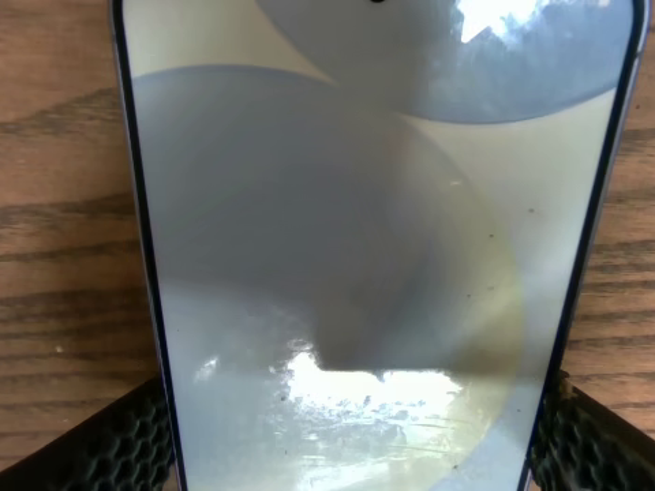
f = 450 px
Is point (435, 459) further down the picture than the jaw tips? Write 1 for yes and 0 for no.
1
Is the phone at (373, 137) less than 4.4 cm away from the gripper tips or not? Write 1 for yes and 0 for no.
0
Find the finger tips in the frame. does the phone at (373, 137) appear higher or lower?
higher
